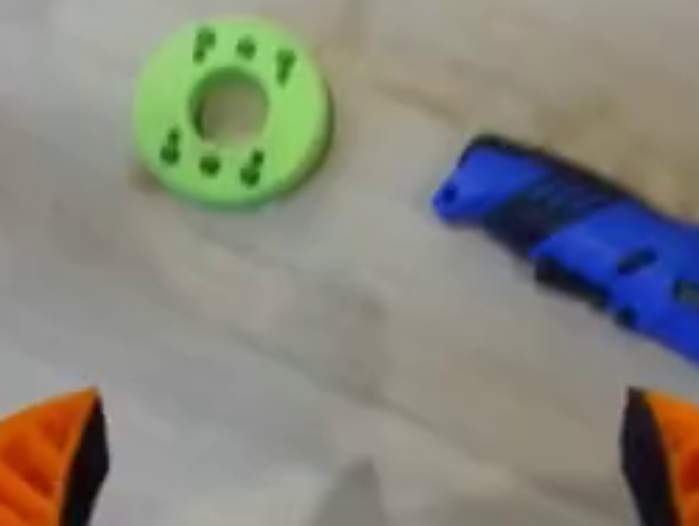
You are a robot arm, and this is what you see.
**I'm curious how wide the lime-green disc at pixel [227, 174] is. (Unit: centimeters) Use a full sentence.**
The lime-green disc at pixel [227, 174] is approximately 8.9 centimeters in width.

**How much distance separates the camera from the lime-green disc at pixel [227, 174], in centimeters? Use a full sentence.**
The range from the camera to the lime-green disc at pixel [227, 174] is 45.9 centimeters.

